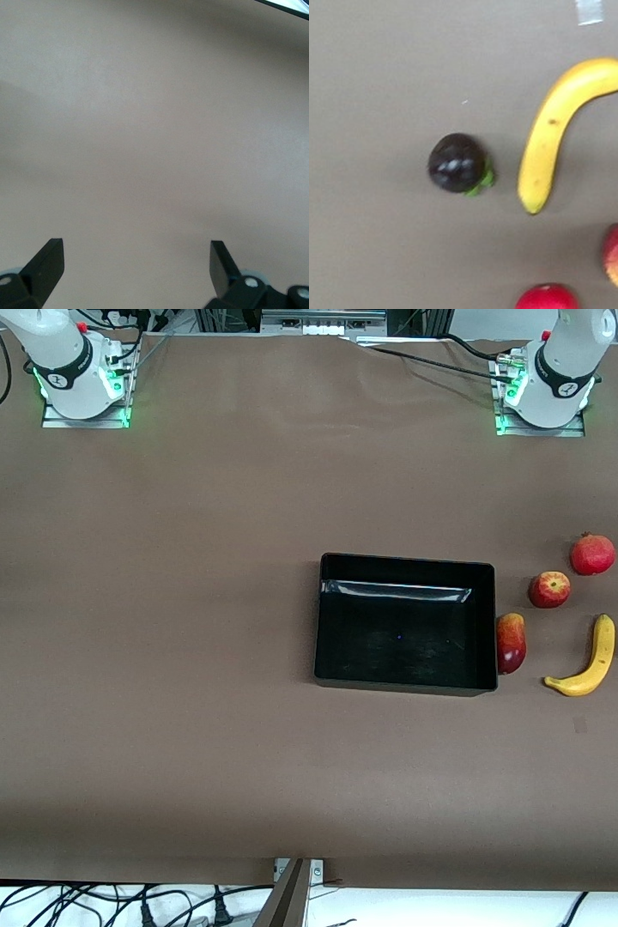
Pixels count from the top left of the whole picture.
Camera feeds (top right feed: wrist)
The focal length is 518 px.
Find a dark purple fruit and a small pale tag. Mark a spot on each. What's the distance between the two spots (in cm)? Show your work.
Dark purple fruit: pixel (458, 164), depth: about 51.6 cm
Small pale tag: pixel (589, 5), depth: about 52.4 cm
Difference in the image plane: about 20.8 cm
Depth difference = 52.4 - 51.6 = 0.8 cm
Total distance = sqrt(difference in the image plane^2 + depth difference^2) = sqrt(20.8^2 + 0.8^2) = 20.8 cm
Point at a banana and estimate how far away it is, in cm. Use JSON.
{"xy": [562, 123], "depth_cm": 51.6}
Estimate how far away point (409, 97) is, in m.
0.56
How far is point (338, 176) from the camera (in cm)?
58.5
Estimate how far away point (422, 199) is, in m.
0.58
